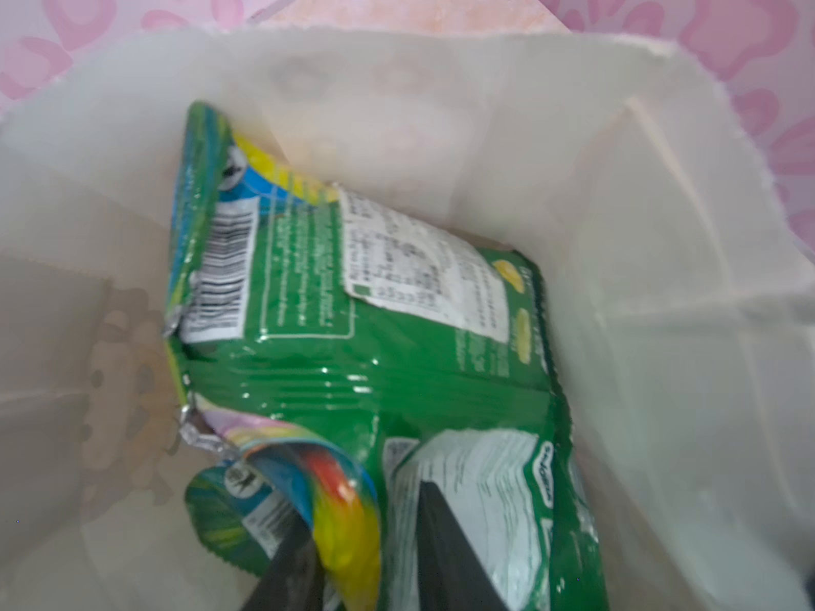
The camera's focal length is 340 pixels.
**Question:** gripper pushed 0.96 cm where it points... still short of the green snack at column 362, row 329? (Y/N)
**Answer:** Y

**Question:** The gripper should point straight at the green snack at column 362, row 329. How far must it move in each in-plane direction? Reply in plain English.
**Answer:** The offset is 0.2 cm to the left and 3.8 cm up.

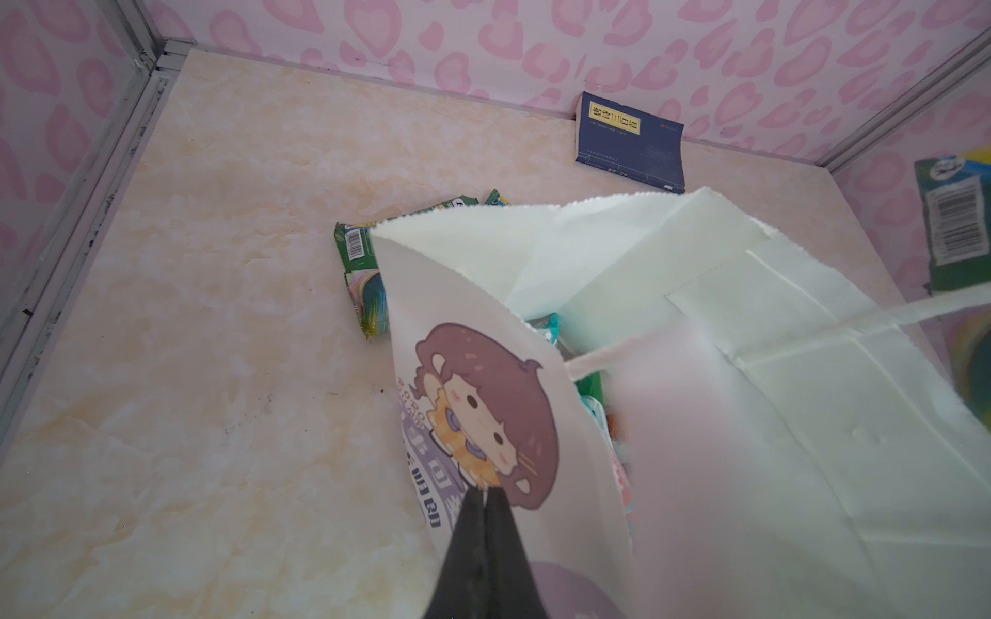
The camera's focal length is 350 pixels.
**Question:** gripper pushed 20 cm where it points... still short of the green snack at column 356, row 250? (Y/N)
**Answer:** Y

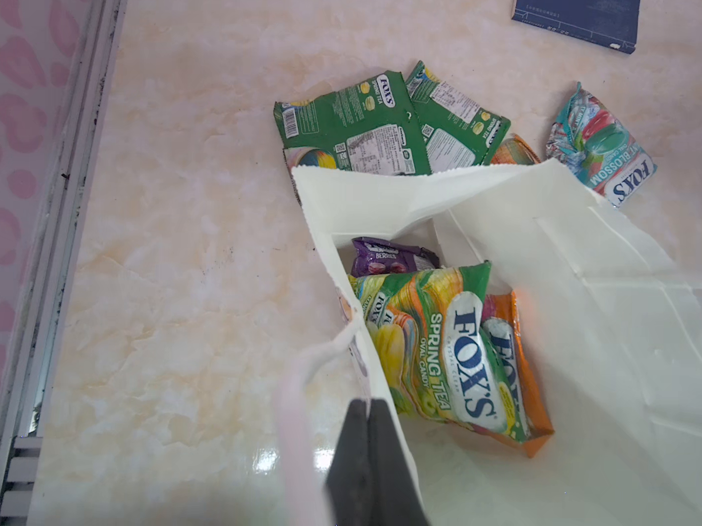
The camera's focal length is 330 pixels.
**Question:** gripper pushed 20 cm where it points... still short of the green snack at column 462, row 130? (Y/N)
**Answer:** Y

